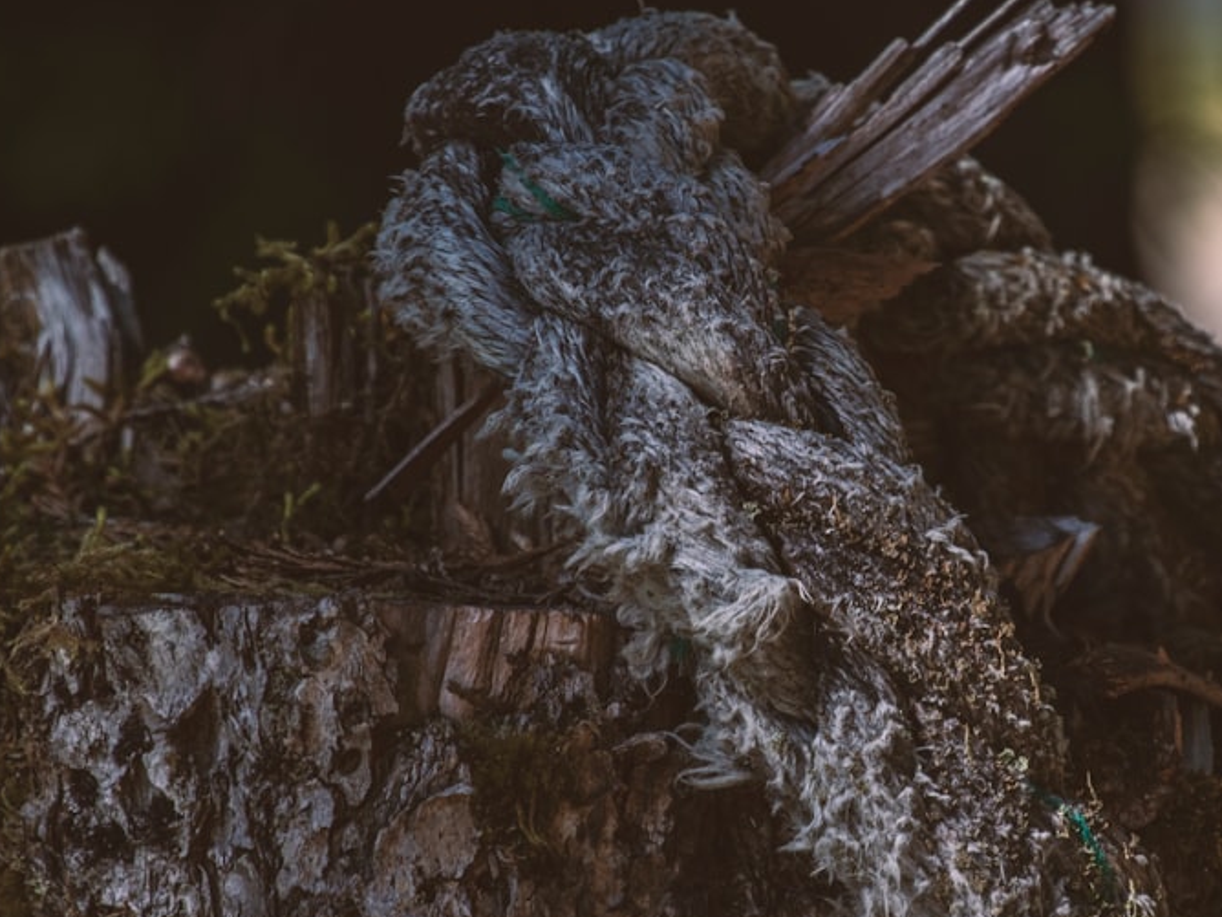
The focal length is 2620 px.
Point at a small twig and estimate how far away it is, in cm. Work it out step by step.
Pixel: (438, 440)
Edge pixels: (364, 502), (503, 385)
Span in the image = √((503 - 364)² + (502 - 385)²) = 182 px
True span ≈ 3.2 cm
Distance from the camera = focal length × true span / span in the image = 2620 × 3.2 / 182 = 46.1 cm
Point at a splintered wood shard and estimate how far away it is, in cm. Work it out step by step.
Pixel: (921, 108)
Edge pixels: (778, 211), (1105, 6)
Span in the image = √((1105 - 778)² + (211 - 6)²) = 386 px
True span ≈ 7.2 cm
Distance from the camera = focal length × true span / span in the image = 2620 × 7.2 / 386 = 48.9 cm
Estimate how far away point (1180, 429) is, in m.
0.510
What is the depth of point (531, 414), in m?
0.432
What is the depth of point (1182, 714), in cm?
47.1
